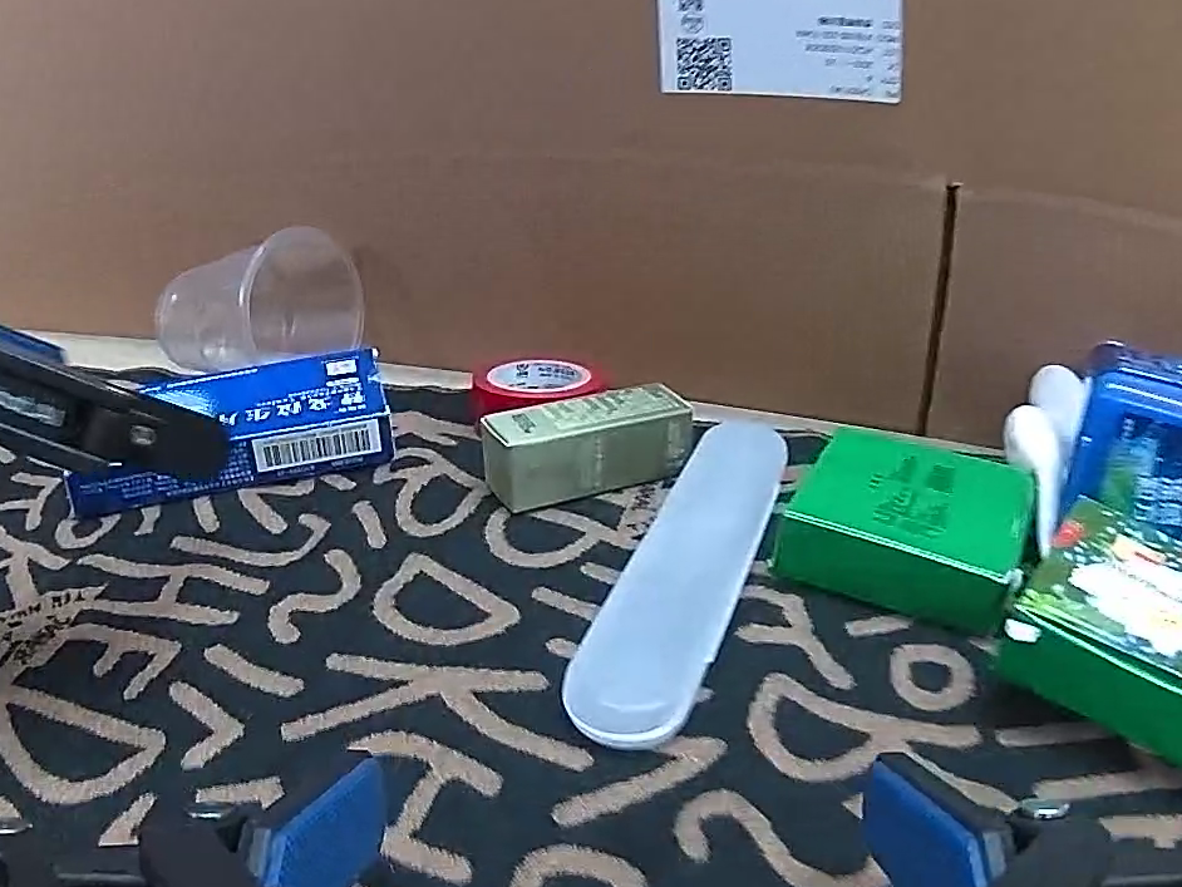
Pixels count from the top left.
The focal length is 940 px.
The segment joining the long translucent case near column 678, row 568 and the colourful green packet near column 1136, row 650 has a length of 0.115m.
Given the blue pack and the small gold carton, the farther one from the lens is the small gold carton.
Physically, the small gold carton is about 0.066m in length.
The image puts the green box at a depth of 0.243m.
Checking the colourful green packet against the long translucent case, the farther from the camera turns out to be the long translucent case.
